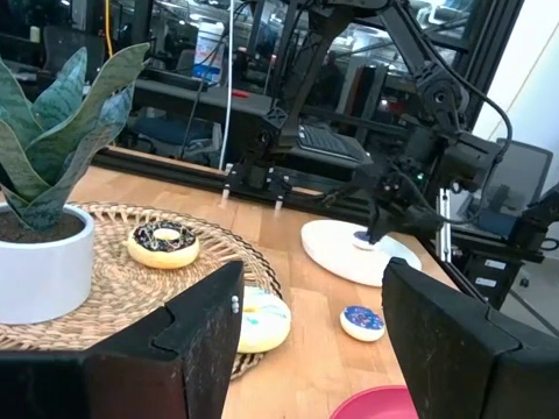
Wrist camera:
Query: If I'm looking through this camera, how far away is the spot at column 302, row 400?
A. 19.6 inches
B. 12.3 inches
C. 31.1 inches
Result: B
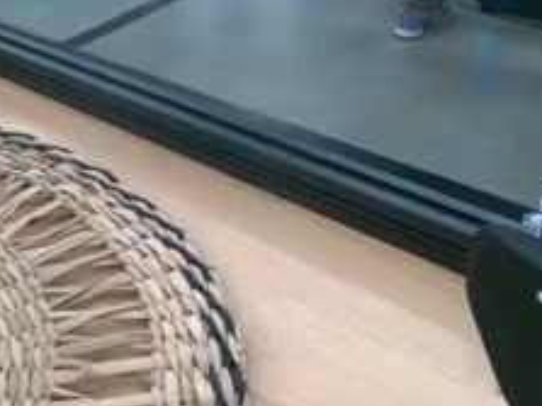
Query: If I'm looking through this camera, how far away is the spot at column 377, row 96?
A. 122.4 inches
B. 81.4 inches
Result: B
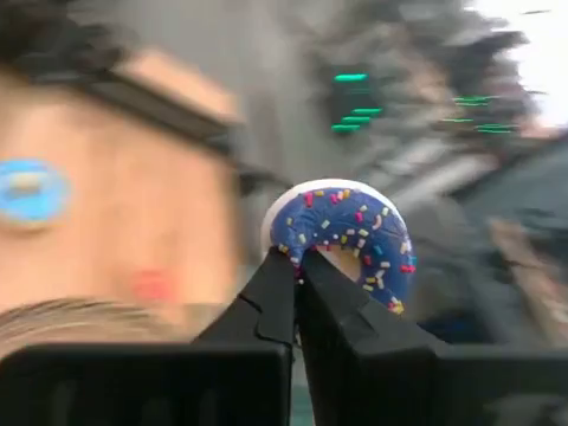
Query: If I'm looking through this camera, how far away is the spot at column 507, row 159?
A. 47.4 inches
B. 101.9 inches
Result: B
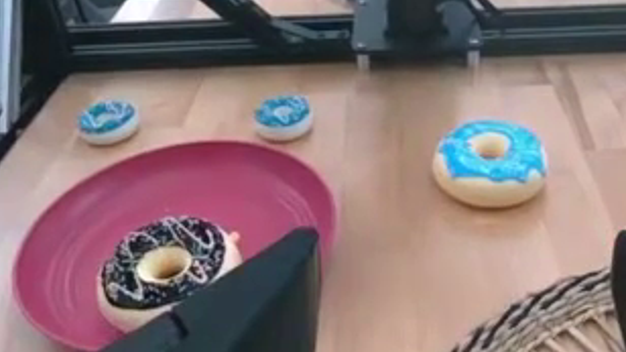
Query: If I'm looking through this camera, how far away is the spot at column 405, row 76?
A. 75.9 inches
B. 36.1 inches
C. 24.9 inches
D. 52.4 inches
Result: C
